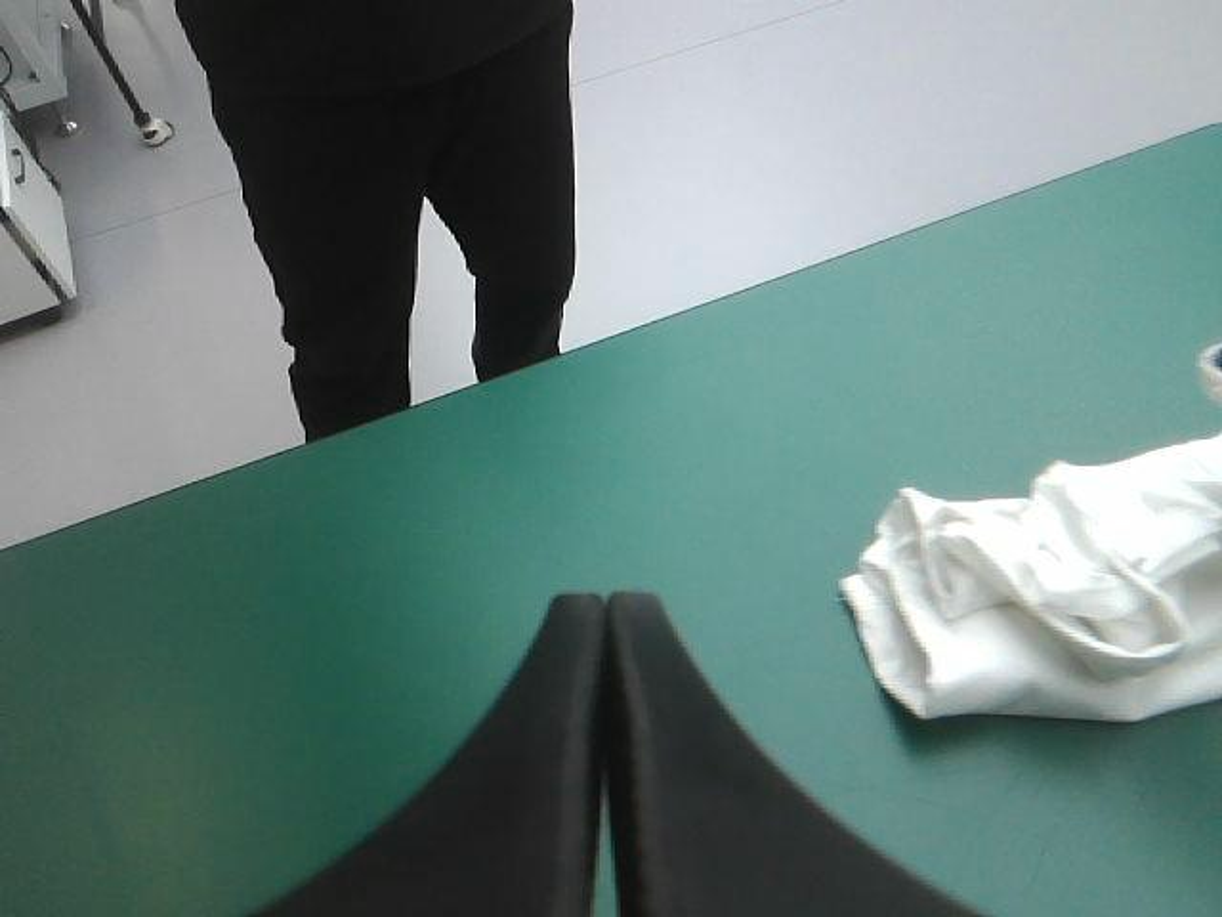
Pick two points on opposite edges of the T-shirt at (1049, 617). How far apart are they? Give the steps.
Actual span ~ 12.4 cm
Opposite edges: (1028, 498), (1067, 718)
Span in pixels = sqrt((1067 - 1028)**2 + (718 - 498)**2) = 223 px
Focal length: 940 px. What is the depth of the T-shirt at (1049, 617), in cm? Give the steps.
Depth = focal length * actual span / span in pixels = 940 * 12.4 / 223 = 52.3 cm
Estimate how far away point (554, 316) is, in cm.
139.2
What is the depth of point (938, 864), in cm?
48.9
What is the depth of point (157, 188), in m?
2.601
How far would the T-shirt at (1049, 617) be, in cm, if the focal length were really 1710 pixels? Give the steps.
Depth = focal length * actual span / span in pixels = 1710 * 12.4 / 223 = 95.1 cm
